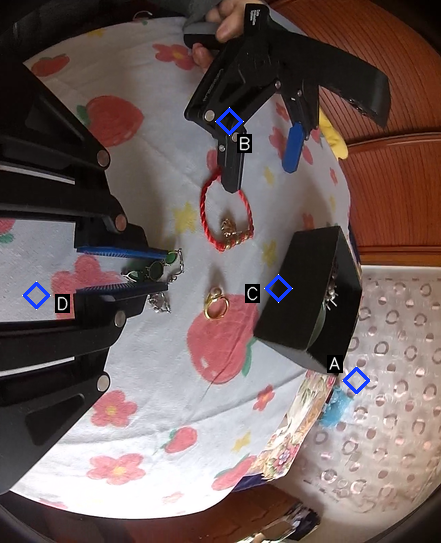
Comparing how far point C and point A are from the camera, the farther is point A.
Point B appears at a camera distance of 11 centimeters.
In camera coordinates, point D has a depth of 8 centimeters.
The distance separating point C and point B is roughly 15 centimeters.
